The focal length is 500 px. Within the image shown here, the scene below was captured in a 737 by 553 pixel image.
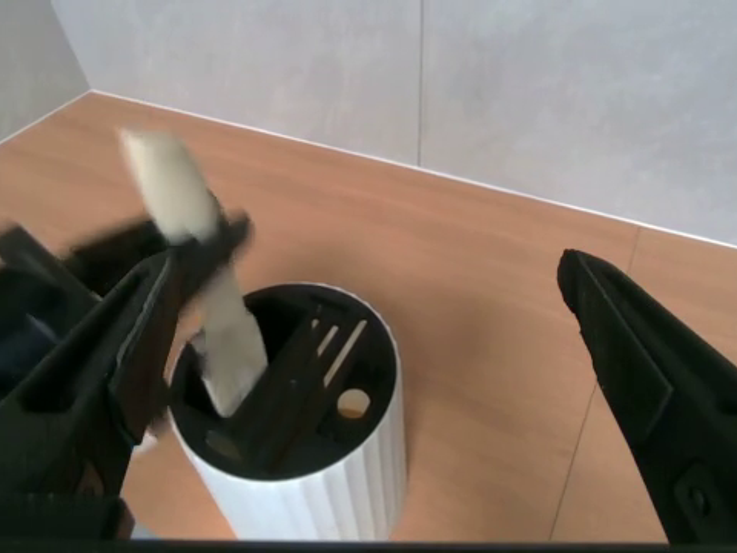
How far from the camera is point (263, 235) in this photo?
733 mm

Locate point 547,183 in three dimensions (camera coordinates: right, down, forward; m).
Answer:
(0.242, -0.127, 0.697)

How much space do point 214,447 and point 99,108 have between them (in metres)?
0.986

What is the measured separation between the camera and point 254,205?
2.567 feet

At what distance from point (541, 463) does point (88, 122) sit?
102.6cm

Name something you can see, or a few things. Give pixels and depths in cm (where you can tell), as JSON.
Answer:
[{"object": "utensil", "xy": [226, 331]}, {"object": "holder", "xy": [309, 469], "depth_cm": 28.2}]

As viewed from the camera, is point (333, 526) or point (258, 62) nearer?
point (333, 526)

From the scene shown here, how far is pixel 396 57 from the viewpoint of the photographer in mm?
676

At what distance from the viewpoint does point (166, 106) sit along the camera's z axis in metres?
0.992

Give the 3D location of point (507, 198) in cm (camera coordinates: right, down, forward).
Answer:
(19.7, -11.1, 73.1)

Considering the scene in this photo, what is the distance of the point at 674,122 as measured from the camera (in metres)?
0.570

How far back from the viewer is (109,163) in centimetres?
90.5

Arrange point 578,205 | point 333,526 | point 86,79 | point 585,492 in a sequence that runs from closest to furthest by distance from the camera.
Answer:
point 333,526 → point 585,492 → point 578,205 → point 86,79

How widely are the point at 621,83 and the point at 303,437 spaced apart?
0.519 metres

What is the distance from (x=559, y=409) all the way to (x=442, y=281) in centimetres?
20.9

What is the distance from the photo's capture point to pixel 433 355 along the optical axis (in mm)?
571

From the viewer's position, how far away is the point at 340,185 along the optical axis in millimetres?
801

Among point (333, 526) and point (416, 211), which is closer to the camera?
point (333, 526)
